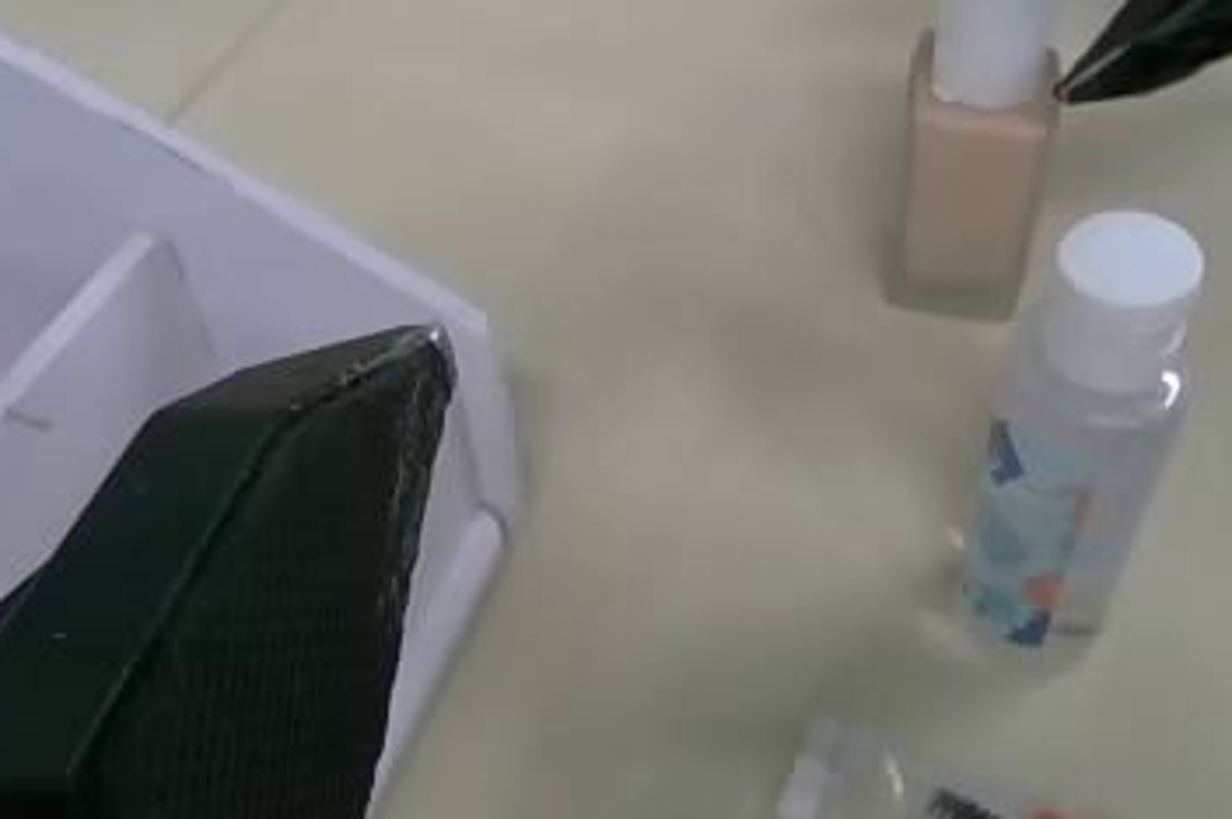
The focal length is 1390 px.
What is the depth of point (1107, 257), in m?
0.224
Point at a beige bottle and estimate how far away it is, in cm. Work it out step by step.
Position in the image: (985, 68)
Opposite edges: (912, 87), (1055, 104)
Apparent size = √((1055 − 912)² + (104 − 87)²) = 144 px
Physical size ≈ 3.2 cm
Depth = focal length × physical size / apparent size = 1390 × 3.2 / 144 = 30.9 cm
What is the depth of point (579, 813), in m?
0.256
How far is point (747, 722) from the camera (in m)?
0.270
